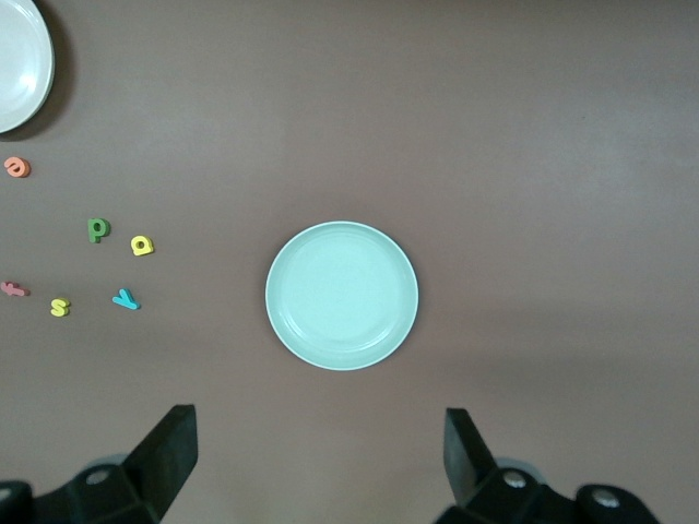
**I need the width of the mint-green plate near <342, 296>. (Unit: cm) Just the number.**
20

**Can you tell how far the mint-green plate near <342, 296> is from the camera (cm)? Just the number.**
57

